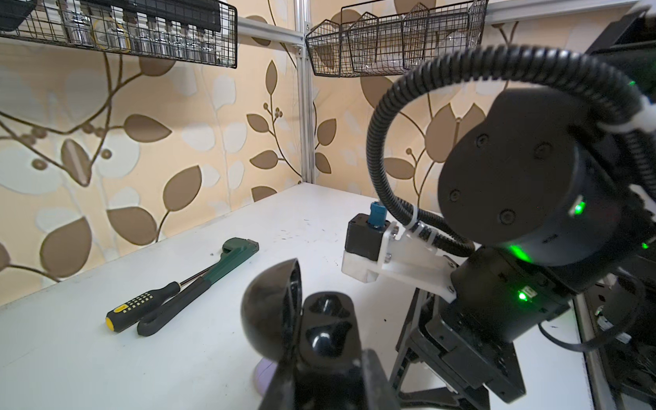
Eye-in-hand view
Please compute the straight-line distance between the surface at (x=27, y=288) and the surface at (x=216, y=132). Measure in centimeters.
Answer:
43.5 centimeters
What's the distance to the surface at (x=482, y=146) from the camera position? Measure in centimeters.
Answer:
12.5 centimeters
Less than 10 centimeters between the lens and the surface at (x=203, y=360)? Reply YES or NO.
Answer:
NO
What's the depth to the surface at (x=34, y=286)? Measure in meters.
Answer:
0.441 meters
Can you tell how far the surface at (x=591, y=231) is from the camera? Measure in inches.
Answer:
4.2 inches
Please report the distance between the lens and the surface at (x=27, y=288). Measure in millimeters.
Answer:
434 millimeters
